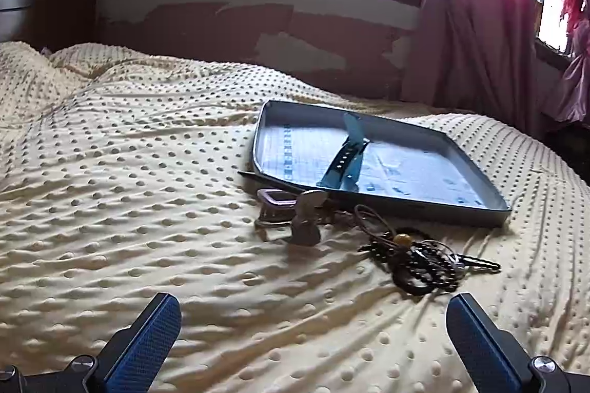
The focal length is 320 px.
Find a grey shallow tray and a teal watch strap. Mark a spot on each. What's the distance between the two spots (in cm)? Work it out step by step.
Grey shallow tray: at (436, 211), depth ≈ 35.5 cm
Teal watch strap: at (346, 158), depth ≈ 33.9 cm
Gap across the image ≈ 12.6 cm
Depth gap = 35.5 − 33.9 = 1.6 cm
Distance = √(gap across the image² + depth gap²) = √(12.6² + 1.6²) = 12.7 cm
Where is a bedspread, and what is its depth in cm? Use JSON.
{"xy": [104, 219], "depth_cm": 21.6}
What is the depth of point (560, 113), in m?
1.071
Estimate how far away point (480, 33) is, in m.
1.018
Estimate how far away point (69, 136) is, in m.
0.296
